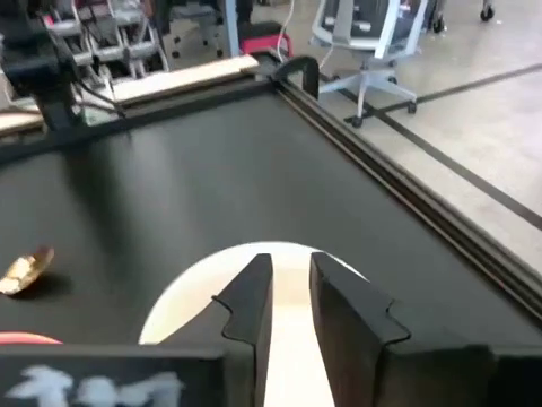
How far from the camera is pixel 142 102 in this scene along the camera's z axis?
2.069 ft

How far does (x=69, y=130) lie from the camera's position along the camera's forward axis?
550 mm

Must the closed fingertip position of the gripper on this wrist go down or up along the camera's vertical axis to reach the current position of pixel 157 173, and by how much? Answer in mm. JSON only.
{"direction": "up", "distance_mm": 60}

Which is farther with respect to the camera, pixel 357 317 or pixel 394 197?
pixel 394 197

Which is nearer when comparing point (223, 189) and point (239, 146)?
point (223, 189)

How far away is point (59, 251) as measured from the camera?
39.1 centimetres

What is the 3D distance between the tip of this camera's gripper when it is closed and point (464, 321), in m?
0.275

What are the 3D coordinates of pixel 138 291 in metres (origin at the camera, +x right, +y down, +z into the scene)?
(-0.129, 0.085, 0.350)

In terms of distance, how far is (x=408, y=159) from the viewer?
6.203 feet

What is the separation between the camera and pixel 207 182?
475mm

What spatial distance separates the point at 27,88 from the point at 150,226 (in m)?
0.278

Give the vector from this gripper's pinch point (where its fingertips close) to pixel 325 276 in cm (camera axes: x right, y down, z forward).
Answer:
(0.8, -0.2, -2.1)

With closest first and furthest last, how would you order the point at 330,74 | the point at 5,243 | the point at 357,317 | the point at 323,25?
the point at 357,317
the point at 5,243
the point at 323,25
the point at 330,74

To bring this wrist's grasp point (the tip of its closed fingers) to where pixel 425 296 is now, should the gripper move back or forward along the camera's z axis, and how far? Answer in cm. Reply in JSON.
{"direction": "forward", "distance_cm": 22.8}

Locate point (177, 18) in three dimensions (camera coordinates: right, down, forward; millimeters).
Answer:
(-771, -1526, 2989)

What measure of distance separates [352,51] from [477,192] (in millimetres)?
1039

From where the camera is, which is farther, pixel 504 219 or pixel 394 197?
pixel 504 219

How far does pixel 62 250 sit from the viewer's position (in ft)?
1.287

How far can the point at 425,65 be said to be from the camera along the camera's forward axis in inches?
109.45

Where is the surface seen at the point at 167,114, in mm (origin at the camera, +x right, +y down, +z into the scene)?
(-173, -148, 606)

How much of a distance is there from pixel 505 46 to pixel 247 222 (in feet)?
11.179

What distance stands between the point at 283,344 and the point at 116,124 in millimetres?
447

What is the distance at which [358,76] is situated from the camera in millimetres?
2332

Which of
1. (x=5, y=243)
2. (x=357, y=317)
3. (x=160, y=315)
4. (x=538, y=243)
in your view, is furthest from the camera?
(x=538, y=243)

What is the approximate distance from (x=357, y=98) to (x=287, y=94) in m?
1.858

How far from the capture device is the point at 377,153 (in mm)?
480

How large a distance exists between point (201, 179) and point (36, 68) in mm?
267
